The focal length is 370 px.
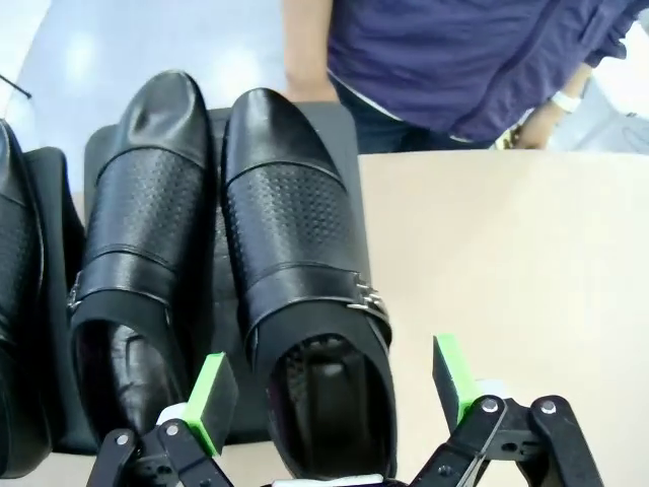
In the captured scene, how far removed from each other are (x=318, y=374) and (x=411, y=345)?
0.715 feet

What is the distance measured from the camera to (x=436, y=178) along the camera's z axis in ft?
1.312

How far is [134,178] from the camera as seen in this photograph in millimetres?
191

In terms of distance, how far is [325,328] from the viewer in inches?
5.84

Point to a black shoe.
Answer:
(299, 274)

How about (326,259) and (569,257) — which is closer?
(326,259)

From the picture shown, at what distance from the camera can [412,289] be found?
362mm

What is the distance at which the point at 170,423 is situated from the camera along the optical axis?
9.4cm

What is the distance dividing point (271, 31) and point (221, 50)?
0.815 ft

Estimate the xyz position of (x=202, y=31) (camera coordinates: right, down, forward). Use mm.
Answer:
(-572, -1008, 1427)

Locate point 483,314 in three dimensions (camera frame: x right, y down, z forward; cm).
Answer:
(16.8, 6.9, 36.5)

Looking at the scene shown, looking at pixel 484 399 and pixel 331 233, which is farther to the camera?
pixel 331 233

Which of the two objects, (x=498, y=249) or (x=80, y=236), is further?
(x=498, y=249)

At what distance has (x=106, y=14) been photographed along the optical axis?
1.432 metres

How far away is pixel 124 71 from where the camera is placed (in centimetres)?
136.0

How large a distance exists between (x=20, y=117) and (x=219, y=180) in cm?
186.2

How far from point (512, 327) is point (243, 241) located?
0.320 metres

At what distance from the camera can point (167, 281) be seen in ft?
0.567
